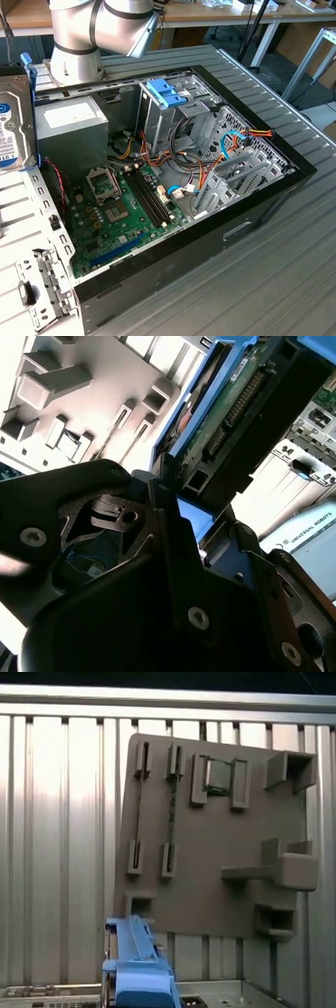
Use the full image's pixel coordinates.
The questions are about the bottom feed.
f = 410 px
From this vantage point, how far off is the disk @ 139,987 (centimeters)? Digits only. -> 12.3
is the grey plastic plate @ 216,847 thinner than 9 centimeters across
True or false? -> False
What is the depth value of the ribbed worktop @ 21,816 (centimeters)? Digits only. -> 45.0
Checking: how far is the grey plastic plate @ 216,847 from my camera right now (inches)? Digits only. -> 18.0
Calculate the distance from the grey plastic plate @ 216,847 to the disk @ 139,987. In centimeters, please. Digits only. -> 35.6
